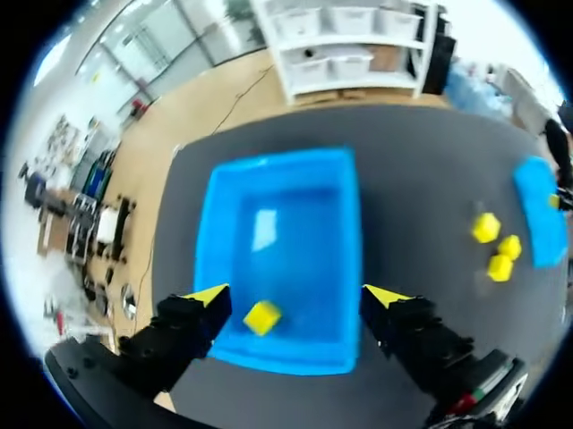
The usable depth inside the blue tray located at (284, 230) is 7 centimetres.
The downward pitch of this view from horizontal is 67°.
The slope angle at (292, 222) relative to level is 1°.
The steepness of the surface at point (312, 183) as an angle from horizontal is 84°.
